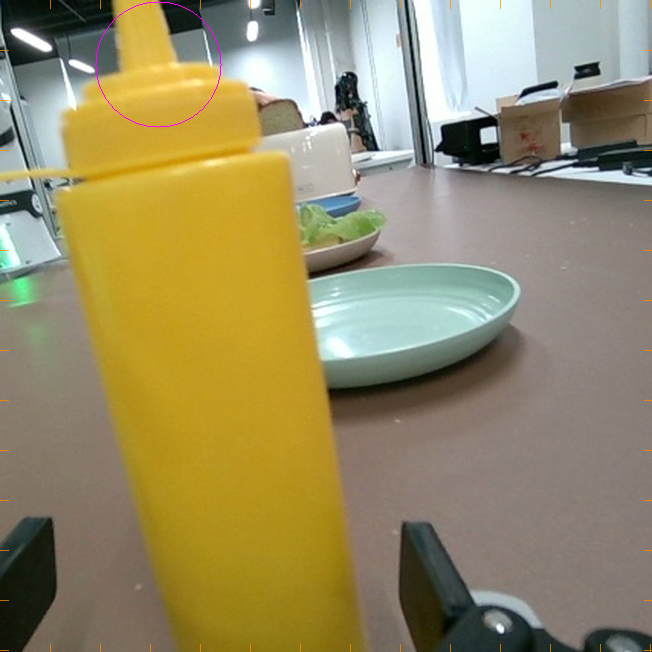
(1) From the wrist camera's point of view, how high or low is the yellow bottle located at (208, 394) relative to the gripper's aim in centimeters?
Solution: 5.4 cm up
